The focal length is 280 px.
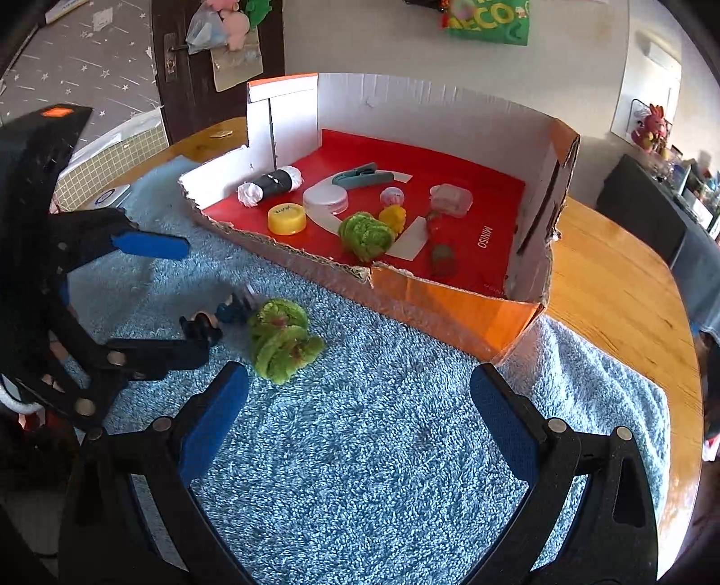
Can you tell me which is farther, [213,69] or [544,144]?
[213,69]

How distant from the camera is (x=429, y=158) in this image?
10.90 inches

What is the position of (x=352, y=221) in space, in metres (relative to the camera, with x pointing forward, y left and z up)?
(0.176, 0.004, 0.043)

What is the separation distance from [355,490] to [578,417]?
0.424 ft

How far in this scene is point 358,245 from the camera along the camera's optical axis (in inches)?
6.81

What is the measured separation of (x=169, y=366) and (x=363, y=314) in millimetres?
111

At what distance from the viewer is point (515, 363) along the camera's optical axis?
13.6 cm

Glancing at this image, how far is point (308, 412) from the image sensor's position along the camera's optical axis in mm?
124

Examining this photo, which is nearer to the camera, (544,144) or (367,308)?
(367,308)

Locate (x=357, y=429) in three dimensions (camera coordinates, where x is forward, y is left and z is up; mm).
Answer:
(118, 0, -67)

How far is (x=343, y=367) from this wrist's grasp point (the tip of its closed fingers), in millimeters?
15

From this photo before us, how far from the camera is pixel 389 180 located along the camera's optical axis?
27.0 centimetres

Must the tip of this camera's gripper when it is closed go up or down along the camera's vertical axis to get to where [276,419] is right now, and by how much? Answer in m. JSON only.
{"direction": "down", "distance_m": 0.028}

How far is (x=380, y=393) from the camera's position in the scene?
0.428ft

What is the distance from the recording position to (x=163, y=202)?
267 mm

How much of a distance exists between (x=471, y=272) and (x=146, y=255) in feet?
0.743

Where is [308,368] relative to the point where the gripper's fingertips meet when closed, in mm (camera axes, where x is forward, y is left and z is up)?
(10, 27, -6)

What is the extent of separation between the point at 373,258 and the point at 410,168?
0.169m

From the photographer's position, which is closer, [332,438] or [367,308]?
[332,438]

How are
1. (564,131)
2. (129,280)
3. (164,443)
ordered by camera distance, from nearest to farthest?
(164,443) < (564,131) < (129,280)

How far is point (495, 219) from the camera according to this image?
0.760 ft

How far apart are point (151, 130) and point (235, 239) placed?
3.945 feet

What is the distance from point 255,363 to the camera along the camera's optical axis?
12.0 centimetres

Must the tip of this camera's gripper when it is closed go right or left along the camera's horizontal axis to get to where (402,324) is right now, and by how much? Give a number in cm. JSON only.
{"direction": "right", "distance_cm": 2.5}

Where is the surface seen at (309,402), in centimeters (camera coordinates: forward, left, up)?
(12.7, 2.4, -5.6)

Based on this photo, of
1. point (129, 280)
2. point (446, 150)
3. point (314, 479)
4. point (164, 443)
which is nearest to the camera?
point (164, 443)

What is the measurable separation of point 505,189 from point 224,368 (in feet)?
0.945
